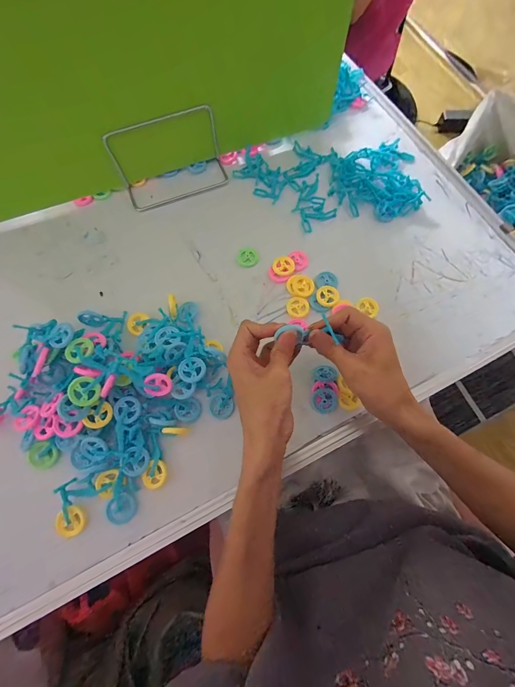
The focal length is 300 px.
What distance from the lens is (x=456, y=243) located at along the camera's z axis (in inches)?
17.11

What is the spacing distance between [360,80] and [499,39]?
1382mm

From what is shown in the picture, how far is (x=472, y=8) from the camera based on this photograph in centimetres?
133.8

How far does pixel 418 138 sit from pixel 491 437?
0.786m

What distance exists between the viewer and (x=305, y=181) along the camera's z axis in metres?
0.465

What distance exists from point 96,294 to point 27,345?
10.3 cm

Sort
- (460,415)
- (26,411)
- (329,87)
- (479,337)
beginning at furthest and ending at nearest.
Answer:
(460,415)
(329,87)
(479,337)
(26,411)

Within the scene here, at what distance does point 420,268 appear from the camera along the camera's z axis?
0.423m

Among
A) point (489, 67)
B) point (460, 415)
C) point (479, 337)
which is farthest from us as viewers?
point (489, 67)

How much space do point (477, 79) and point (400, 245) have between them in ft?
4.381

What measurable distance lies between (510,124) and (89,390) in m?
0.840

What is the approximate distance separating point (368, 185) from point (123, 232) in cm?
36.6

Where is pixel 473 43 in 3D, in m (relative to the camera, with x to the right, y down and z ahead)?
(0.918, -1.278, 1.296)

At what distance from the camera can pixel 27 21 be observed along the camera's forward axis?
1.338ft

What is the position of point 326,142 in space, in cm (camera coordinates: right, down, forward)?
(11.3, -32.8, 49.7)

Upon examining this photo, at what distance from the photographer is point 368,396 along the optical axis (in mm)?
288

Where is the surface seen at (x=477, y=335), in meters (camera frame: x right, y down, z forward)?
(0.280, -0.010, 0.387)

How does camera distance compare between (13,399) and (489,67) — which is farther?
(489,67)

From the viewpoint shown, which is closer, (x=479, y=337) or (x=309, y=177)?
(x=479, y=337)

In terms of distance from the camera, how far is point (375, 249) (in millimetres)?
433

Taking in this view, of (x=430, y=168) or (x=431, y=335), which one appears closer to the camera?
(x=431, y=335)

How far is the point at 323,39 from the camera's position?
40.3 cm

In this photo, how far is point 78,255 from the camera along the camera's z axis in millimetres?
429
